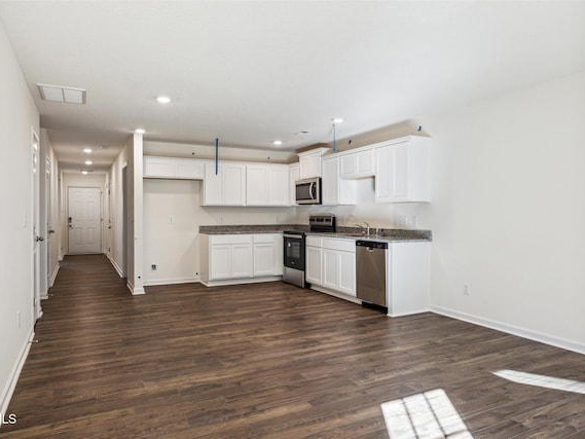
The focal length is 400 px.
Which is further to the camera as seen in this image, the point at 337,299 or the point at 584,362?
the point at 337,299

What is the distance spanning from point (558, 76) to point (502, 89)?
48 cm

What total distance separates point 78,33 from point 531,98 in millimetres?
3953

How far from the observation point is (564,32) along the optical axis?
110 inches

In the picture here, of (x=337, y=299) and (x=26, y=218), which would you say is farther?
(x=337, y=299)

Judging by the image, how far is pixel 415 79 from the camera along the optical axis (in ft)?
12.1

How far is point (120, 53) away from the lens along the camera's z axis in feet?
10.2

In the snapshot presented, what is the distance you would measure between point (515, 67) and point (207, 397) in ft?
11.6

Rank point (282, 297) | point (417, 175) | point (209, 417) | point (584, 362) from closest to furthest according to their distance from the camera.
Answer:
1. point (209, 417)
2. point (584, 362)
3. point (417, 175)
4. point (282, 297)

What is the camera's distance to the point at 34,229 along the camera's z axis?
4.34 m

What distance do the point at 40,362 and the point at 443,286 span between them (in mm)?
4184

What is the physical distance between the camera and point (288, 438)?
215cm

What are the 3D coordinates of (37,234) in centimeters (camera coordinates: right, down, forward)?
(-290, 18, 459)

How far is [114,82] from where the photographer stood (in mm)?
3752

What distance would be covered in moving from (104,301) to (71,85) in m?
2.99

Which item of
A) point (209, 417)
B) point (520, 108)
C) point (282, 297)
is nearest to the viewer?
point (209, 417)

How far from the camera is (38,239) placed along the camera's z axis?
4.57 meters

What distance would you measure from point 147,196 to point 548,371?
5996 millimetres

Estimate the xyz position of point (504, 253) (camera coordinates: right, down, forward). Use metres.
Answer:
(2.17, 0.35, 4.15)

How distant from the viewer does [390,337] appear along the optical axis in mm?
3935

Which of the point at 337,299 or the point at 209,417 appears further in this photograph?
the point at 337,299

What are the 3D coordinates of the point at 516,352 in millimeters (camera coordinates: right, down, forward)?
(1951, 1155, 3523)

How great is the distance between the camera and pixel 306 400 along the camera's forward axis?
8.50ft
